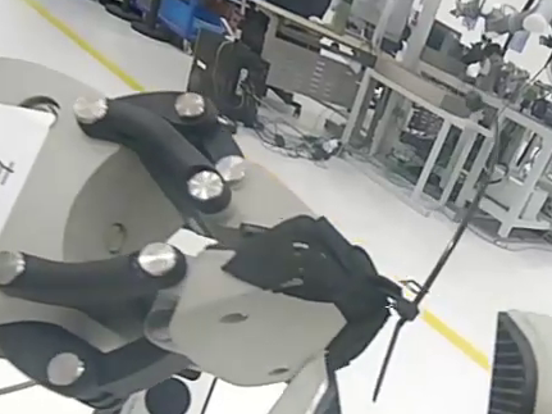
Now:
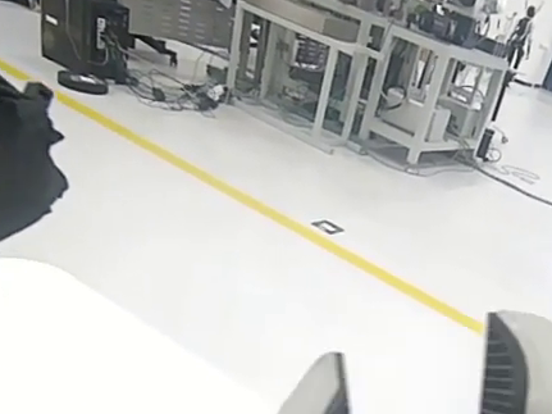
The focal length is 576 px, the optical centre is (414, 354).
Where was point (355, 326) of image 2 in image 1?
[427, 388]
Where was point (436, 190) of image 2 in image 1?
[521, 265]
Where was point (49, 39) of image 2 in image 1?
[194, 81]
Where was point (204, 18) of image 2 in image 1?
[333, 79]
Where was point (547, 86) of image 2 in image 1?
out of view
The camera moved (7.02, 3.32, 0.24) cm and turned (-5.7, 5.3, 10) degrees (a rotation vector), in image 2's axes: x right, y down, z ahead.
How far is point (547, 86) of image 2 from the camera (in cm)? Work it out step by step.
Match in image 1: out of view, so can't triangulate
Depth by eye ≈ 612.2 cm
